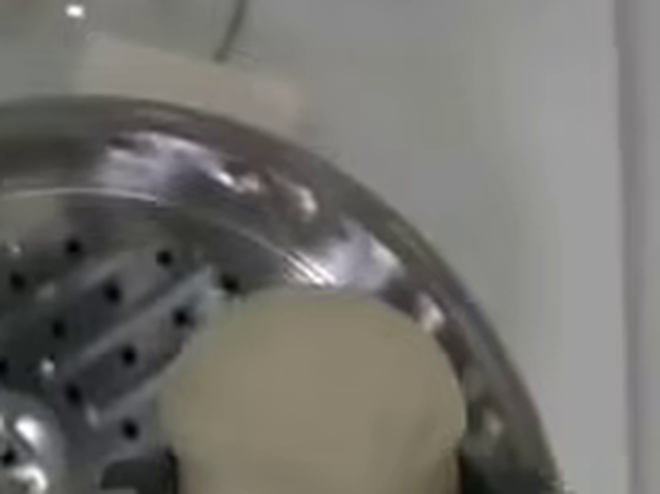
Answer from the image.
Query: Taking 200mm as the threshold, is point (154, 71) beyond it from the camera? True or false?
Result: true
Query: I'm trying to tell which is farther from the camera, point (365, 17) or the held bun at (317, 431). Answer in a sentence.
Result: The farther one is point (365, 17).
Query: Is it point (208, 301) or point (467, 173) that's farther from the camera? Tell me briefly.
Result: Point (467, 173).
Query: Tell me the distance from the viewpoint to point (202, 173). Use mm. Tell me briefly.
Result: Maybe 377mm.
